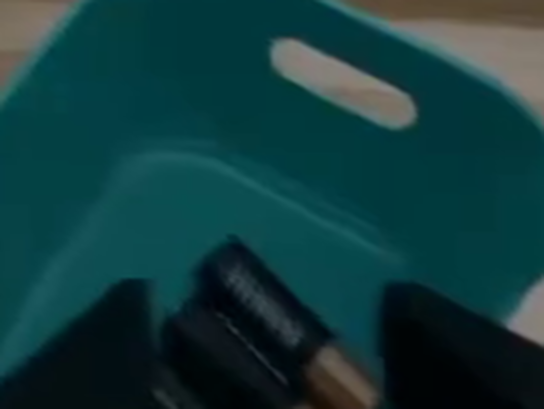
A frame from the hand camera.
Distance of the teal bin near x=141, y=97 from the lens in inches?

7.2 in

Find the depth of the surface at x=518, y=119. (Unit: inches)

6.1 in

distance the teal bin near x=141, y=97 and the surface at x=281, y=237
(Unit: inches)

1.9 in

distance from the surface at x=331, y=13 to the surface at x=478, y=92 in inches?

1.3 in

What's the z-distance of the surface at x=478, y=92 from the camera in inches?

6.2 in

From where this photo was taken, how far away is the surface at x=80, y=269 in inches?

7.1 in

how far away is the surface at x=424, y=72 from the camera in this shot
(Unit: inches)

6.4 in

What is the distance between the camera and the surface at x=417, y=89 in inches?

6.5 in

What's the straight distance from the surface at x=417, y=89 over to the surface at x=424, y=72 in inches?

0.2 in

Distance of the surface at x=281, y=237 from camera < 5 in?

no

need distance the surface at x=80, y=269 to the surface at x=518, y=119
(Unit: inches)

3.9 in

